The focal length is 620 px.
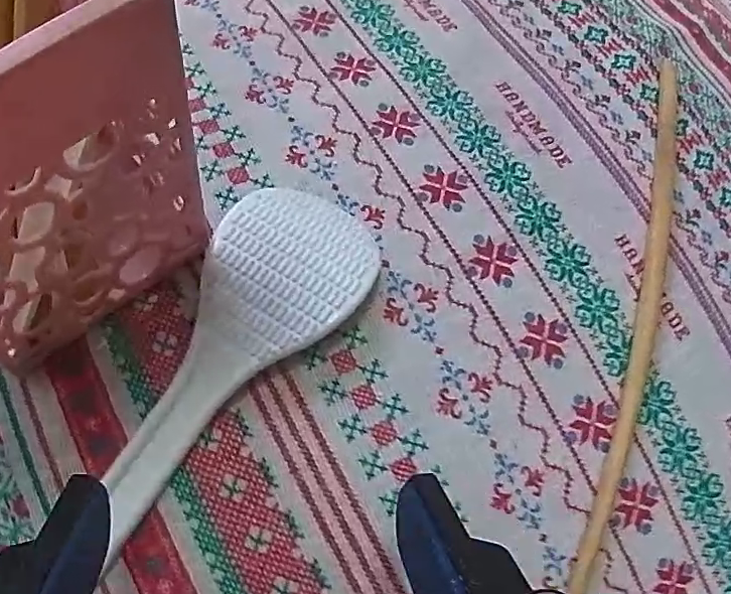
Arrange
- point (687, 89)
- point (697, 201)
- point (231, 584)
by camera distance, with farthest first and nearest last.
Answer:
point (687, 89), point (697, 201), point (231, 584)

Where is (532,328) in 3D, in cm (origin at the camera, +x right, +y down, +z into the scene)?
(5.0, 0.9, 18.1)

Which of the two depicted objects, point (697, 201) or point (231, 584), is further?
point (697, 201)

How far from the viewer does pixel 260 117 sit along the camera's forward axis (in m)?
0.20

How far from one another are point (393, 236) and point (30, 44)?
0.13 meters

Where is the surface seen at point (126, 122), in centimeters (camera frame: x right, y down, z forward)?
(-4.5, -3.4, 10.9)

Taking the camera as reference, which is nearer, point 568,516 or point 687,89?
point 568,516

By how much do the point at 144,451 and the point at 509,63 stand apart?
0.19m

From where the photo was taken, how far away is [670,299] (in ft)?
0.64

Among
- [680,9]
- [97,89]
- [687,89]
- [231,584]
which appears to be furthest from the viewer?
[680,9]

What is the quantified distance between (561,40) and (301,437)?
195mm

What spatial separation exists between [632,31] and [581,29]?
0.100ft

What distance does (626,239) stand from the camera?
0.20 metres

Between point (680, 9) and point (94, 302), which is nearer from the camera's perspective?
point (94, 302)

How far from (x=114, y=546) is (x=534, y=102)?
20.3 cm

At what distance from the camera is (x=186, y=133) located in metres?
0.13

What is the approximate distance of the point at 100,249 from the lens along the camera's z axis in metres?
0.14

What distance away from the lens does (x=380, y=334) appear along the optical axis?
0.17 meters

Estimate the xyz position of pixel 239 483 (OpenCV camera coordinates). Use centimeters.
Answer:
(-3.2, 4.8, 15.1)

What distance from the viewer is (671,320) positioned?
19.0 centimetres

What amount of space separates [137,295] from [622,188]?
16.9 centimetres

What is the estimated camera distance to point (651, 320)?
0.18 m

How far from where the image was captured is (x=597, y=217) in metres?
0.20
